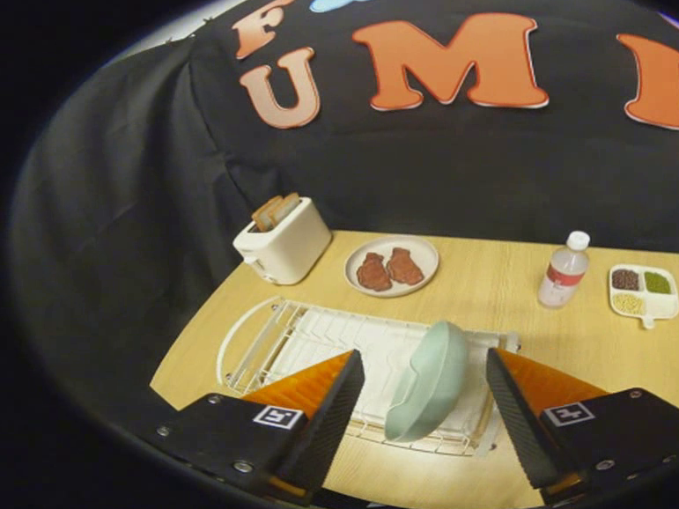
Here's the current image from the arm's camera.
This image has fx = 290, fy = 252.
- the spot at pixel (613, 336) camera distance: 284 millimetres.
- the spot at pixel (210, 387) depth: 529 millimetres.
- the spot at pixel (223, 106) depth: 720 millimetres.
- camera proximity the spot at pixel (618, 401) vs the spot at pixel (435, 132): The spot at pixel (618, 401).
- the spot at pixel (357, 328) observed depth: 502 millimetres.
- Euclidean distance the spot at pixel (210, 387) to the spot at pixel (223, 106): 846 millimetres.
